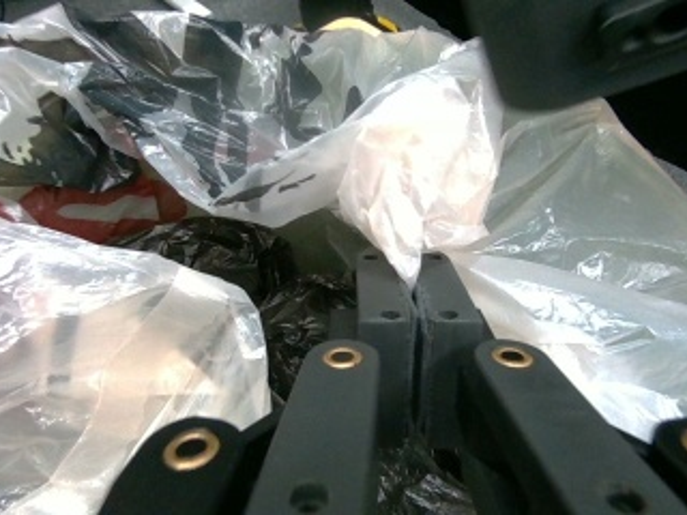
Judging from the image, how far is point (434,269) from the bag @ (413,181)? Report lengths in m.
I'd say 0.021 meters.
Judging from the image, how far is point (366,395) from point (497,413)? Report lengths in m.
I'd say 0.018 meters.
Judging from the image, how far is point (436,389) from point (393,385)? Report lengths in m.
I'd say 0.008 meters.
